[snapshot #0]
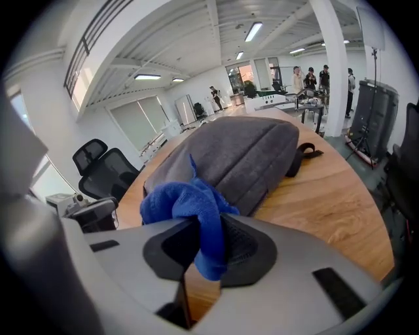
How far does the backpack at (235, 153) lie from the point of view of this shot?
162 mm
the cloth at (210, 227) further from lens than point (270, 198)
no
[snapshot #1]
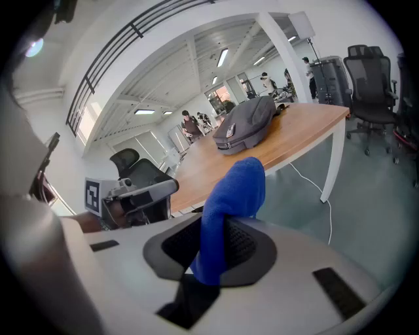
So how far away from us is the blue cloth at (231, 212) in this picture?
95 mm
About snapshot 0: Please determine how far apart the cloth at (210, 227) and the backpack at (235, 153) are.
118 mm
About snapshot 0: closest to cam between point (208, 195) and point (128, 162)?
point (208, 195)
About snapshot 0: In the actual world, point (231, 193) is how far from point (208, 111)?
6278 mm
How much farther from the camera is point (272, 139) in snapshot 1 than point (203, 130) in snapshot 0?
129 mm
